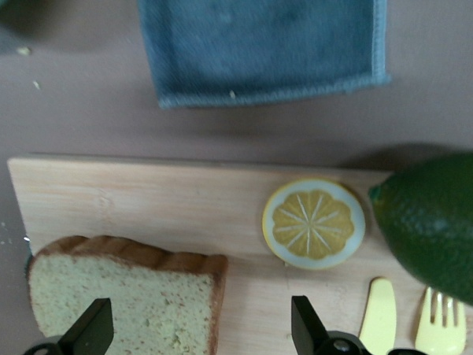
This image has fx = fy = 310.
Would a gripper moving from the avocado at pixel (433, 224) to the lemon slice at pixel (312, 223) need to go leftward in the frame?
yes
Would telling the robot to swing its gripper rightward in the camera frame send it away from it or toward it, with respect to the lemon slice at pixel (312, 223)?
toward it
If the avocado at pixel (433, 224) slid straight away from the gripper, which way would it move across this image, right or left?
right
